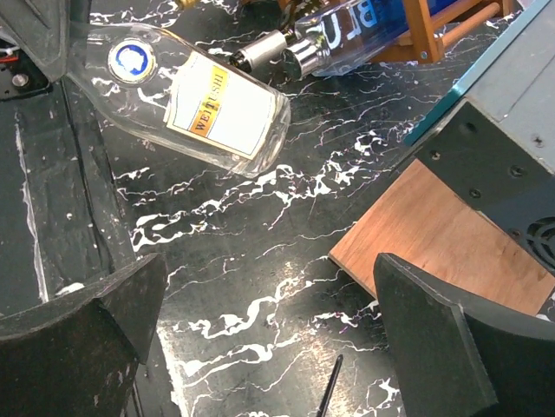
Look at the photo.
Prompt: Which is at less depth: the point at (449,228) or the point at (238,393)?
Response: The point at (238,393).

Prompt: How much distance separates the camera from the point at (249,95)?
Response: 31.3 centimeters.

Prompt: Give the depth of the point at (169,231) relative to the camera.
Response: 44.8 centimeters.

